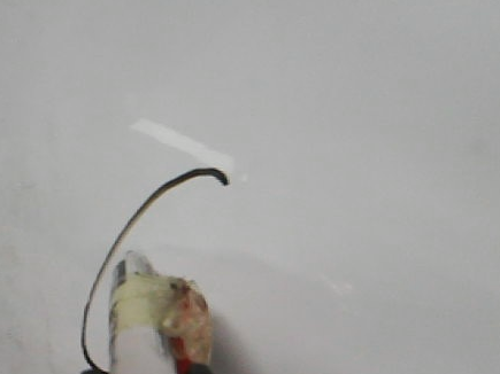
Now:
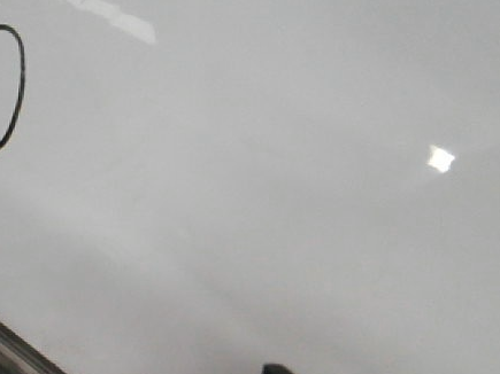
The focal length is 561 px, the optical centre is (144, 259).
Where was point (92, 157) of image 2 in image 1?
out of view
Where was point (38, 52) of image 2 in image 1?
hidden
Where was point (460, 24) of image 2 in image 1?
out of view
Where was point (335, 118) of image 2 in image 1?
out of view
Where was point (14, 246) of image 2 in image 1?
out of view
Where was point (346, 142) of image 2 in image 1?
out of view
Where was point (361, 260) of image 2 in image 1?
out of view
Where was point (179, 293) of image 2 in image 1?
out of view
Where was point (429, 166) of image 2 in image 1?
out of view
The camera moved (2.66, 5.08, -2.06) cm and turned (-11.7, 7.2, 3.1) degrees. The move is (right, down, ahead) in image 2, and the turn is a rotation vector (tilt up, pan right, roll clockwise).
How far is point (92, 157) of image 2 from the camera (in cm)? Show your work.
In image 1: out of view, so can't triangulate
Depth by eye: about 22.6 cm
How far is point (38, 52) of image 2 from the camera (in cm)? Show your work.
In image 1: hidden, so can't triangulate
Depth by eye: about 22.9 cm
